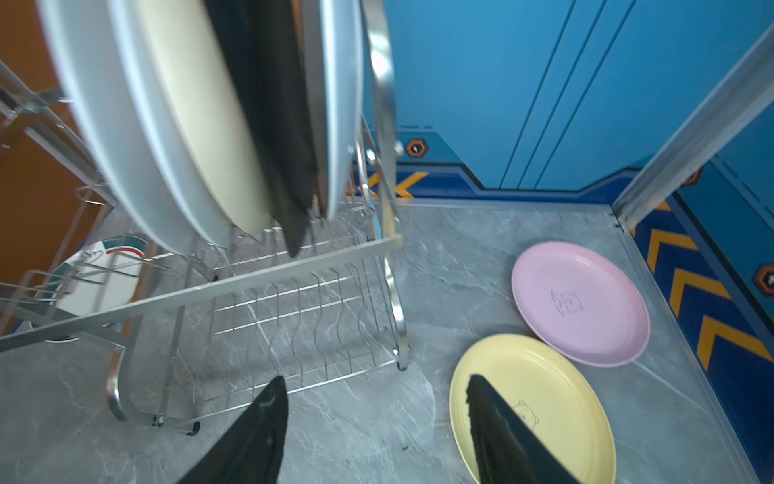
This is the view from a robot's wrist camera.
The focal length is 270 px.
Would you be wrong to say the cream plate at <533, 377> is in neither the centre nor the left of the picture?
no
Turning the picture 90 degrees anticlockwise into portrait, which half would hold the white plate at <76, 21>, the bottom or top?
bottom
